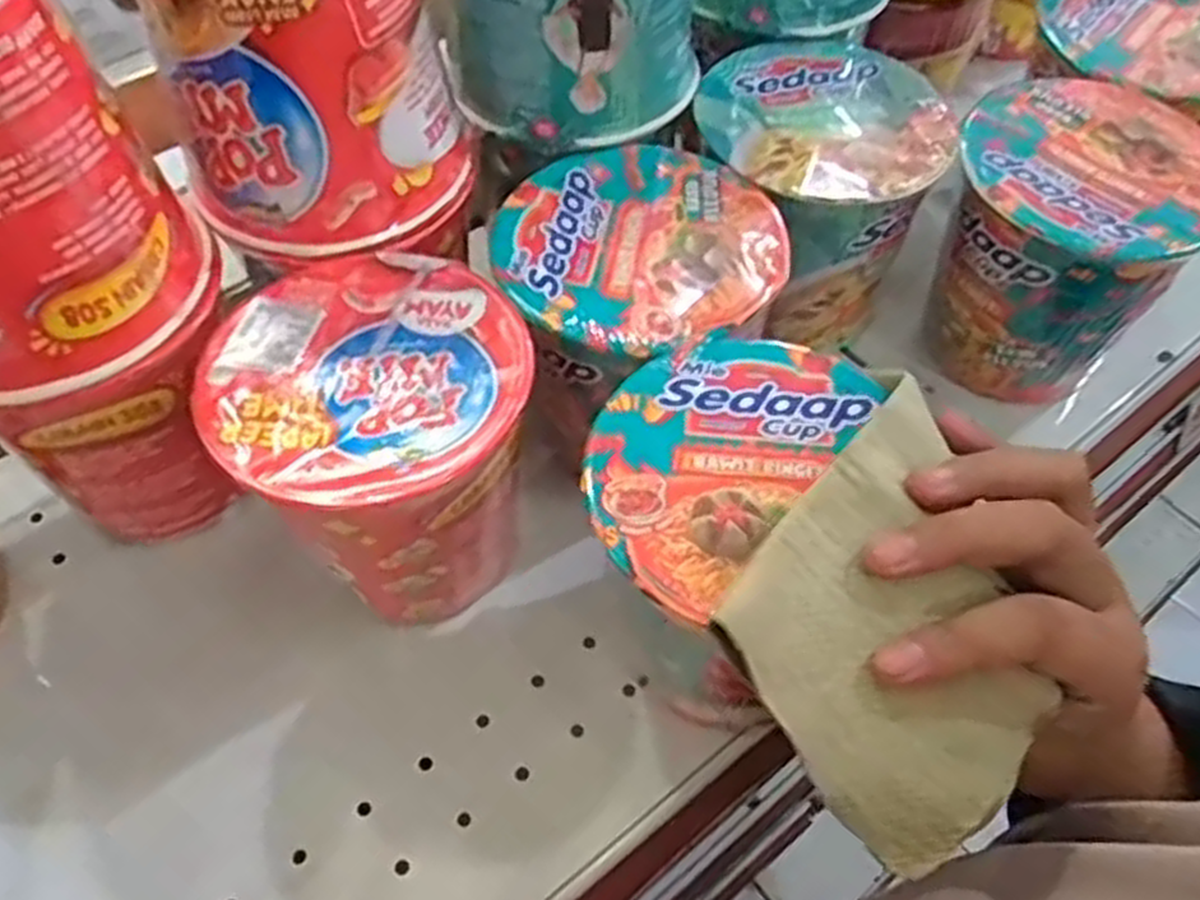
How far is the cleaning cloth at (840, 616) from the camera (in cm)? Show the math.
Edges: (875, 374), (919, 876)
Physical size ≈ 14.2 cm
Apparent size = √((919 - 875)² + (876 - 374)²) = 504 px
Focal length ≈ 950 px
Distance from the camera = focal length × physical size / apparent size = 950 × 14.2 / 504 = 26.8 cm
